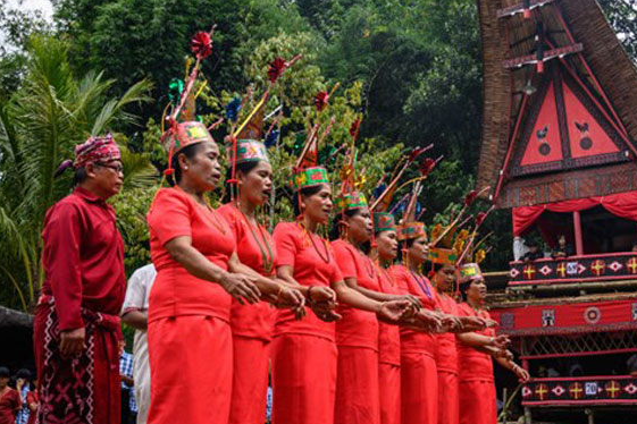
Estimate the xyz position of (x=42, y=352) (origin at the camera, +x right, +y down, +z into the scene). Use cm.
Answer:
(-116, 59, 382)

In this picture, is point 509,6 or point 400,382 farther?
point 509,6

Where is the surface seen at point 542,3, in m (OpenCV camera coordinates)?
(4.10, -3.83, 16.01)

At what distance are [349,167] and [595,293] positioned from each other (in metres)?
11.4

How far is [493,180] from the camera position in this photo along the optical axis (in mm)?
17217

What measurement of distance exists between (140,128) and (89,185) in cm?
1666

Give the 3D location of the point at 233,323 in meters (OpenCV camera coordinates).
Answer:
(-0.36, 0.48, 3.80)

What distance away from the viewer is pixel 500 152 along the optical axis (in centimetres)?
1724

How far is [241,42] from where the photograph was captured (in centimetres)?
1924

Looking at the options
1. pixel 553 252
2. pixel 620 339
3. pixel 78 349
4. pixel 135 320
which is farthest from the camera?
pixel 553 252

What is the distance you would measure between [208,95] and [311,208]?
10994 mm

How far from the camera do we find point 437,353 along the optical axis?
5927 millimetres

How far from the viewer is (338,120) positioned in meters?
14.3

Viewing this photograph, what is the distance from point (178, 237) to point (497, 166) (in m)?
14.3

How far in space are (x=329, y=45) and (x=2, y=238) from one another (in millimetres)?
11100

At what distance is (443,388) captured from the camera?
5.91 m

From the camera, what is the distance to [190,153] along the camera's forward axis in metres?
3.91

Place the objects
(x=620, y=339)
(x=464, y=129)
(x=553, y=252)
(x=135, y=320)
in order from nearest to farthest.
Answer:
(x=135, y=320), (x=620, y=339), (x=553, y=252), (x=464, y=129)

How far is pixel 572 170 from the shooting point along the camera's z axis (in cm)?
1686

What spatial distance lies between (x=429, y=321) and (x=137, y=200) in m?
8.94

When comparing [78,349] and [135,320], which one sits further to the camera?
[135,320]

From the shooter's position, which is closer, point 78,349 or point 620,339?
point 78,349

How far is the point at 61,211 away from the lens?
151 inches
